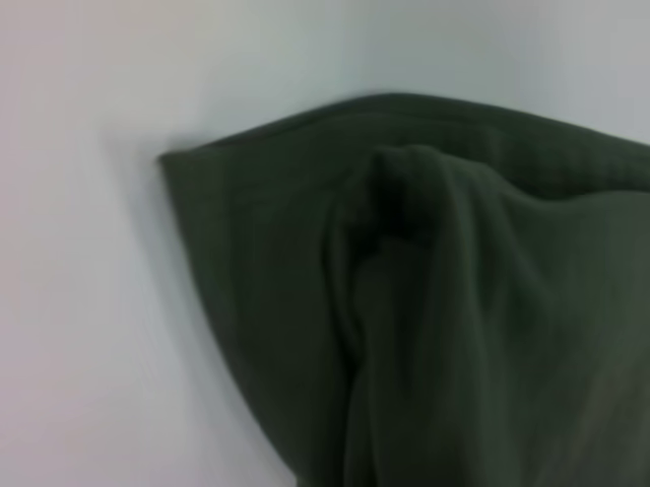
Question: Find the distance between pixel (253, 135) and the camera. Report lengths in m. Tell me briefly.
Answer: It's 0.199 meters away.

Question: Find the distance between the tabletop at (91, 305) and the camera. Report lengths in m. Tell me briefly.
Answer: It's 0.170 meters away.

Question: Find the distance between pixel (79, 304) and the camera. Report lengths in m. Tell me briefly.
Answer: It's 0.169 meters away.

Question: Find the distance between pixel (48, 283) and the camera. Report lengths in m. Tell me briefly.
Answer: It's 0.165 meters away.

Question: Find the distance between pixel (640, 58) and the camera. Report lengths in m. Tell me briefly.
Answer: It's 0.306 meters away.

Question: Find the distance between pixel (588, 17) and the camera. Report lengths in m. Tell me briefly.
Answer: It's 0.288 meters away.

